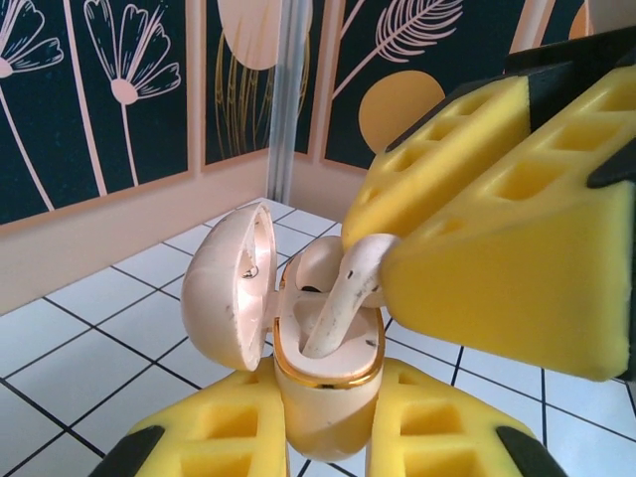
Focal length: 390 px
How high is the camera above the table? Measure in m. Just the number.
0.339

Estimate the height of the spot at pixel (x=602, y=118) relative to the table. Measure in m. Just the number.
0.333

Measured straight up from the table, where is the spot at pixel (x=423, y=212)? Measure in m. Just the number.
0.306

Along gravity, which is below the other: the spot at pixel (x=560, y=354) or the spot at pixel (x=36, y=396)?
spot at pixel (x=36, y=396)

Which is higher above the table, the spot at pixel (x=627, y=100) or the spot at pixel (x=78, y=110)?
spot at pixel (x=627, y=100)

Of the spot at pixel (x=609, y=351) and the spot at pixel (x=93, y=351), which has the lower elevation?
spot at pixel (x=93, y=351)

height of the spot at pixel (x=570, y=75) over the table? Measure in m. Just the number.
0.339

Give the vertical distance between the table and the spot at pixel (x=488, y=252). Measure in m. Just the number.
0.312

